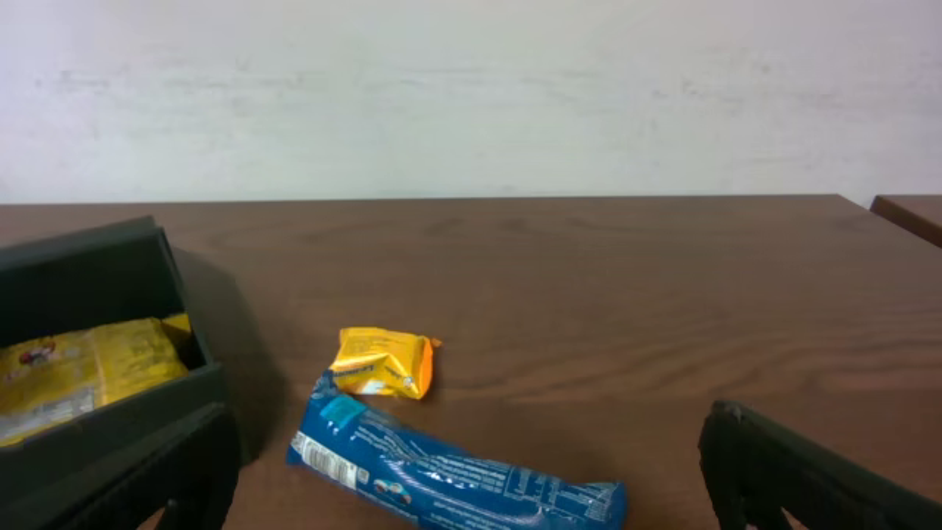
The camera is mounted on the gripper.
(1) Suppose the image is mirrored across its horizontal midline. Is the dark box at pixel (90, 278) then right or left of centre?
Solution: left
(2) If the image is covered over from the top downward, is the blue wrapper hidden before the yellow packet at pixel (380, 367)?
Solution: no
